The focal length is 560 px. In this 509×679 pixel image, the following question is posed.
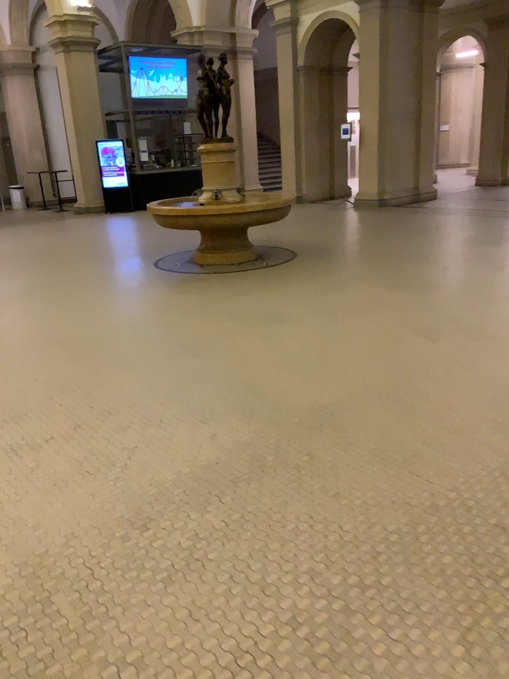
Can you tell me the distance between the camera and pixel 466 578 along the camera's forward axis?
6.21 ft

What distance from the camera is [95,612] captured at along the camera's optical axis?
1833 millimetres

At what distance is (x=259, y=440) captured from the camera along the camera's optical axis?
286 centimetres

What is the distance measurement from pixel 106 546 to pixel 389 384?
1.95 m

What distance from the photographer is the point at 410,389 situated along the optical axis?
3.33 meters

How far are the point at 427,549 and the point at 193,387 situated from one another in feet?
6.13

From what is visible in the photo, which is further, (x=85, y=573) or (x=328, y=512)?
(x=328, y=512)

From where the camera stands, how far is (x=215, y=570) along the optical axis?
1.99 m

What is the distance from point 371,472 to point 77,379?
7.02ft

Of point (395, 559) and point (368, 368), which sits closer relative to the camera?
point (395, 559)

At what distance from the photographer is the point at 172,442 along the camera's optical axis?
9.44 feet

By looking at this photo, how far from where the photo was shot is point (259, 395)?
3.38m

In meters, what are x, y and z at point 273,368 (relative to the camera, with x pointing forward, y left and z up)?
(3.77, -0.13, -0.24)

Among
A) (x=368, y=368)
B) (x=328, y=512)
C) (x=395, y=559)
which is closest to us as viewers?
(x=395, y=559)

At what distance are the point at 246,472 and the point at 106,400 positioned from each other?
48.4 inches

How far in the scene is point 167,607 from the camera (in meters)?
1.84

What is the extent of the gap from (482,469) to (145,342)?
2.74m

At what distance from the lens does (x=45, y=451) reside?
287 centimetres

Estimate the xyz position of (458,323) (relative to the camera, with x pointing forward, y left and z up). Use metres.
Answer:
(4.39, -1.60, 0.07)

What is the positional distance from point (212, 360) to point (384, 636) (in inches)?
98.1

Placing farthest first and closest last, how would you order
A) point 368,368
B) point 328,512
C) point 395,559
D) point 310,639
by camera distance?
point 368,368 > point 328,512 > point 395,559 > point 310,639

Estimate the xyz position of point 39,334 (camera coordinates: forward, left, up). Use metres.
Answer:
(4.73, 1.79, -0.02)
